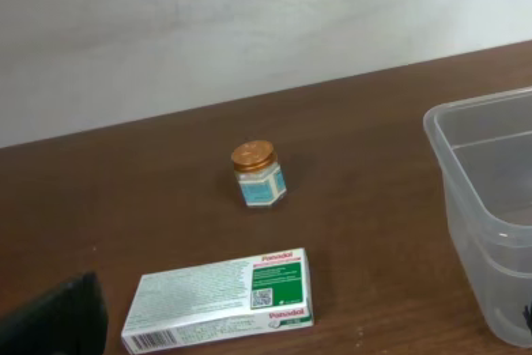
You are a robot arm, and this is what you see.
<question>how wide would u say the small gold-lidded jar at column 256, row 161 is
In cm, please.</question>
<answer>about 4 cm</answer>
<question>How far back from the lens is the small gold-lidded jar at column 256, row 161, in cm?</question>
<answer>about 39 cm</answer>
